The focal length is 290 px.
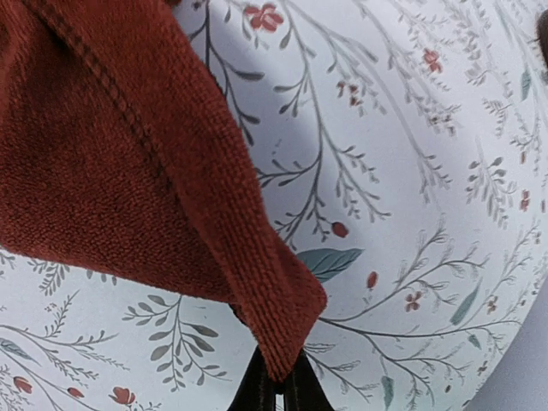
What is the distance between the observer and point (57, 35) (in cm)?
7.4

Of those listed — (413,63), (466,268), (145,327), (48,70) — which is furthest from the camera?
(466,268)

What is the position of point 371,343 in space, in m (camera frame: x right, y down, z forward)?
(0.048, 0.070, 0.130)

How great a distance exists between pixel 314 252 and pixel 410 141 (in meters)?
0.068

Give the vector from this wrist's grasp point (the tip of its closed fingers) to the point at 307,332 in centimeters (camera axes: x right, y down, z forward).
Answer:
(1.0, -0.7, 0.2)

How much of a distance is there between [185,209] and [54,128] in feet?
0.188

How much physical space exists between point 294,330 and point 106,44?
11.8cm

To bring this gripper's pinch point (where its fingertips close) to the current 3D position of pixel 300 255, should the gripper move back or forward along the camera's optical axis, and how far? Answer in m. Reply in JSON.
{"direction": "forward", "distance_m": 0.022}

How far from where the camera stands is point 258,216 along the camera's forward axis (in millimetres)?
93

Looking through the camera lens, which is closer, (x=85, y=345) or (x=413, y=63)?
(x=85, y=345)

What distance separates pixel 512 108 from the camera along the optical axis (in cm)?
14.8

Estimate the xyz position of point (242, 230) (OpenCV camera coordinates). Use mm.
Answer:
(-10, 9, 92)

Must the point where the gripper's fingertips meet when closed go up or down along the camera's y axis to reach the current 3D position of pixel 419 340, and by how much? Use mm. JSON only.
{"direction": "down", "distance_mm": 25}

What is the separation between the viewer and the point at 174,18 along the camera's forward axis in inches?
3.58

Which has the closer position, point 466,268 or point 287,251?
point 287,251

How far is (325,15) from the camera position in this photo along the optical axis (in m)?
0.109

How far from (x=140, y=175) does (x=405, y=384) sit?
17.9 cm

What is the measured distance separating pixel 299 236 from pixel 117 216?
0.068 m

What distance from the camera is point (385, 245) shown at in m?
0.126

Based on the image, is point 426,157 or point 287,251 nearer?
point 287,251

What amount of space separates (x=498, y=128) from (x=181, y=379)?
22.4 cm

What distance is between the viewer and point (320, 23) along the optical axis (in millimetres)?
109

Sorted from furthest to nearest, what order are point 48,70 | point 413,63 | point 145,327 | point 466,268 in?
point 466,268, point 413,63, point 145,327, point 48,70

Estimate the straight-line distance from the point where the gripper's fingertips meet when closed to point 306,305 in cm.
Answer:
2.0

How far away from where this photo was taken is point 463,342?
0.153 meters

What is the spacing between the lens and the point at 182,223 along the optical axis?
0.307 feet

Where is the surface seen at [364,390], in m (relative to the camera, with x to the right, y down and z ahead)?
(0.049, 0.103, 0.133)
